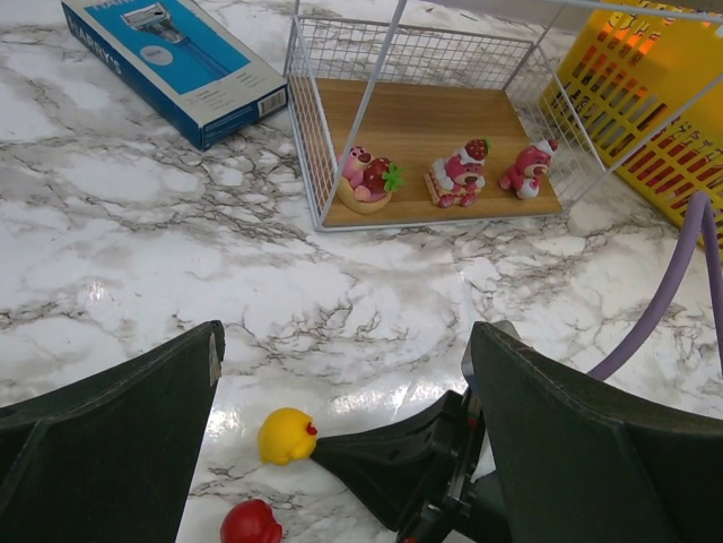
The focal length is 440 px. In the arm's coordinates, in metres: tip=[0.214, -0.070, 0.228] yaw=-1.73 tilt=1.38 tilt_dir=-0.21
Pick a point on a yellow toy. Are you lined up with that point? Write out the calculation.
Yellow toy: pixel (287, 434)
Going straight down, the gripper lands at: (283, 423)
Gap right in the image ≈ 0.003 m
Gap up in the image ≈ -0.008 m
Image right, in the arm's axes = (cos(yaw), sin(yaw)) = (cos(-1.73), sin(-1.73)) = (-0.159, -0.987)
Image up, in the arm's axes = (-sin(yaw), cos(yaw)) = (0.987, -0.159)
Move = gap right × image right + gap up × image up = 0.003 × (-0.159, -0.987) + (-0.008) × (0.987, -0.159) = (-0.008, -0.002) m
New position = tip + move = (0.214, -0.070) + (-0.008, -0.002) = (0.206, -0.072) m
Length of the move = √((-0.008)² + (-0.002)²) = 0.008 m
Lined up (within 0.02 m)? 0.008 < 0.02, so yes
